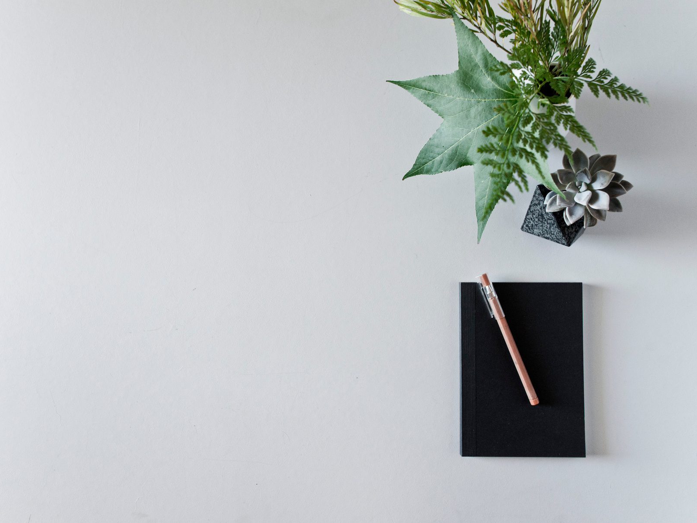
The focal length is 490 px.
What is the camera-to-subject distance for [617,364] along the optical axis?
69cm

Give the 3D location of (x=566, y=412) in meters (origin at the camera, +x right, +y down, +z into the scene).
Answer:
(0.30, 0.20, 0.67)

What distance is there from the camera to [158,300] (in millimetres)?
710

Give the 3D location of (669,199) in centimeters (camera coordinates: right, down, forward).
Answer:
(45, -9, 70)

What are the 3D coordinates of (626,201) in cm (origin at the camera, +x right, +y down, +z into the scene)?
(39, -8, 70)

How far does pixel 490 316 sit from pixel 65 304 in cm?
61

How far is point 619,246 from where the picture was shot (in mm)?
696

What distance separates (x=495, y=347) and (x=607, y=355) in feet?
0.52

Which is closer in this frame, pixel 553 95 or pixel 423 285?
pixel 553 95

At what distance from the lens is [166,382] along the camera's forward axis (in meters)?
0.71

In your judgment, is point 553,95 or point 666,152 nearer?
point 553,95

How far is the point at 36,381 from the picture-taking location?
0.71 meters

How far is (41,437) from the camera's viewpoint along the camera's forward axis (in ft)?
2.33

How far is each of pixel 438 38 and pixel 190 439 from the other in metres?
0.68

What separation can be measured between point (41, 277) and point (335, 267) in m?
0.43

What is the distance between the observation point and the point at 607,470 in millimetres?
682

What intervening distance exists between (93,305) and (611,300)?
740 millimetres

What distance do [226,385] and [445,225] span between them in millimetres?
388

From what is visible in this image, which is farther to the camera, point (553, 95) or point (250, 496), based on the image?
point (250, 496)

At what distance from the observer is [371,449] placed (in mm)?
694

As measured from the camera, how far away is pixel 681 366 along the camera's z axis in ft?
2.26
